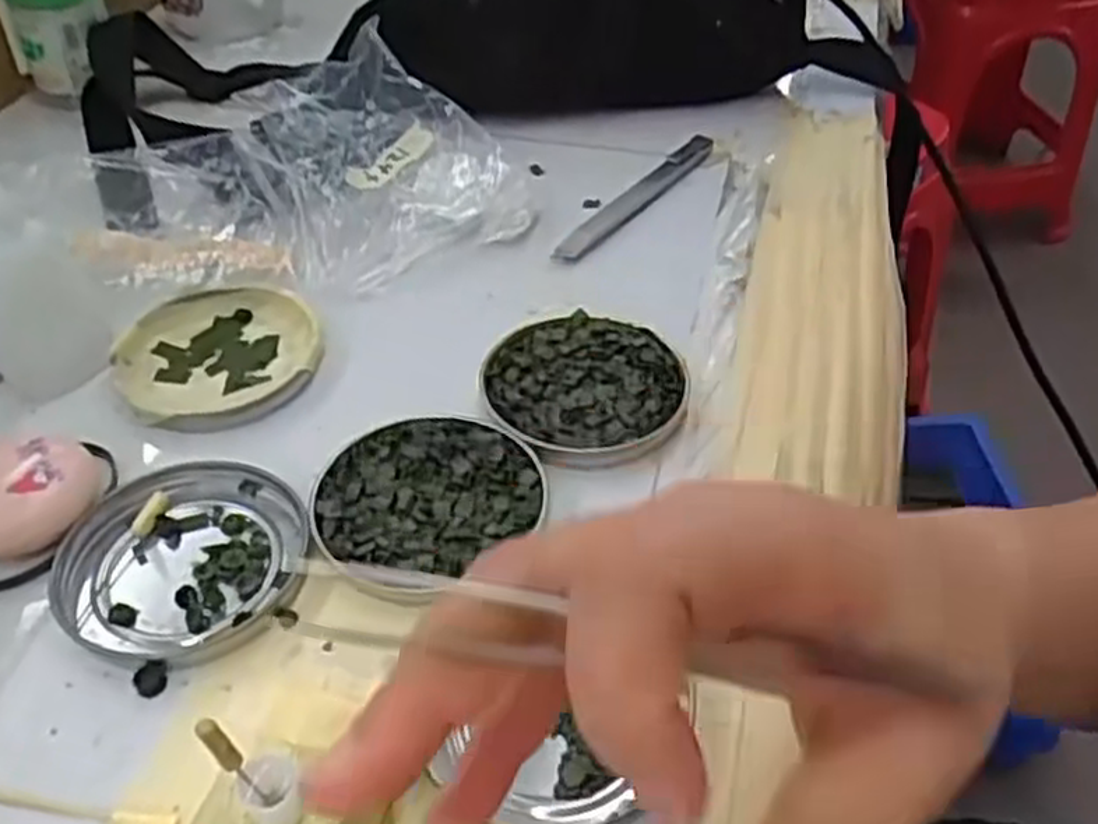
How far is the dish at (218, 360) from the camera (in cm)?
39.8
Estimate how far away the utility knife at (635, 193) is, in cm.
49.3
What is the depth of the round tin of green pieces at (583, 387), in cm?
38.1
